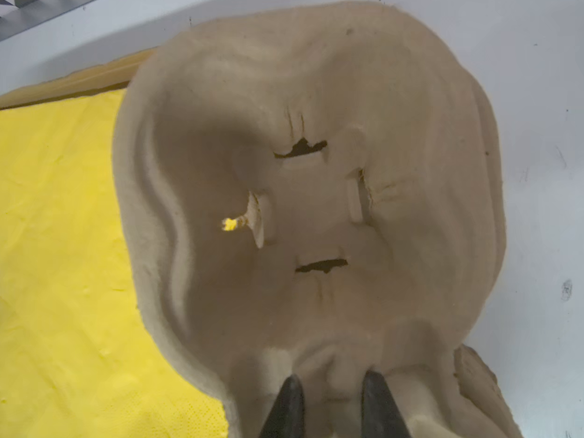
- Report the depth value at the surface at [63, 295]. [centimetres] Use a full sentence.
- The photo places the surface at [63, 295] at a depth of 19.9 cm.
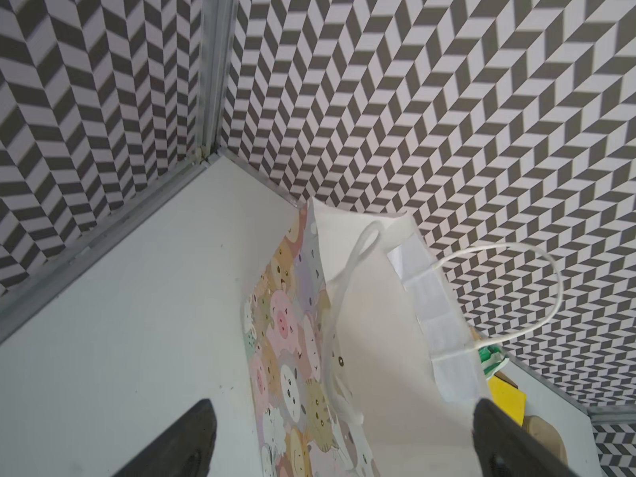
- Report the depth value at the surface at [350, 127]. [centimetres] Use a full sentence.
- The photo places the surface at [350, 127] at a depth of 44.8 cm.
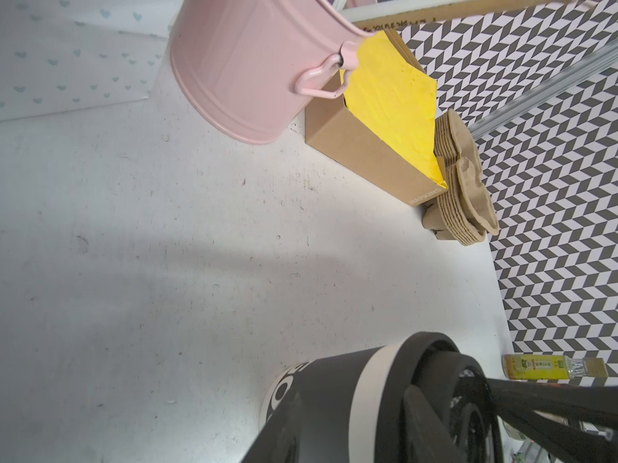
- Report the depth value at the surface at [90, 336]. [centimetres] Use a full sentence.
- The photo places the surface at [90, 336] at a depth of 13.3 cm.
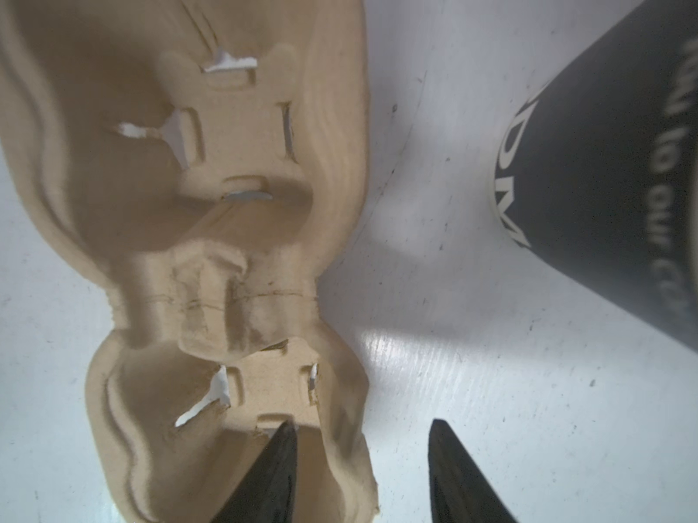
- Report the depth value at the surface at [651, 446]. [centimetres] Use a full sentence.
- The photo places the surface at [651, 446] at a depth of 14.2 cm.
